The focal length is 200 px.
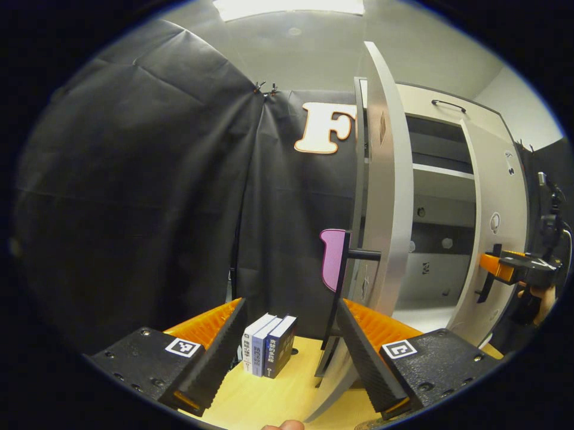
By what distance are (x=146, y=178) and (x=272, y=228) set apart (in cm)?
46.9

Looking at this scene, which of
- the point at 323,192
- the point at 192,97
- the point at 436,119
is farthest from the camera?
the point at 323,192

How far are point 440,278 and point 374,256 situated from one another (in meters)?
0.616

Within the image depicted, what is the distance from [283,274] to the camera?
692 millimetres

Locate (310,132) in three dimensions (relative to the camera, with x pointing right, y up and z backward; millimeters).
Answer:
(91, 382, -706)

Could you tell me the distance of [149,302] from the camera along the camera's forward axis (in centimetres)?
35.0

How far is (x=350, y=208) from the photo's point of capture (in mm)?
651

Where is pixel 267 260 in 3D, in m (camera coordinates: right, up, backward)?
(-0.073, -0.194, -0.693)

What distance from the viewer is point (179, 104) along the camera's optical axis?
0.371 metres

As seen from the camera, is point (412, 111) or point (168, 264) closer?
point (412, 111)

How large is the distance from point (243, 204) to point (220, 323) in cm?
59.0

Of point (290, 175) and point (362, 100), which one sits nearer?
point (362, 100)

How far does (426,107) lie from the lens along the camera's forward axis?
31.1cm

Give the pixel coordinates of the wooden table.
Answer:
[272, 397]

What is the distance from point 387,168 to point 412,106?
388 millimetres

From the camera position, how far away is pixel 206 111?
0.471m

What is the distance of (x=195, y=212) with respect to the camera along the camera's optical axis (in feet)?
1.612

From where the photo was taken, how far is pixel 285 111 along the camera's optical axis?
0.755 metres
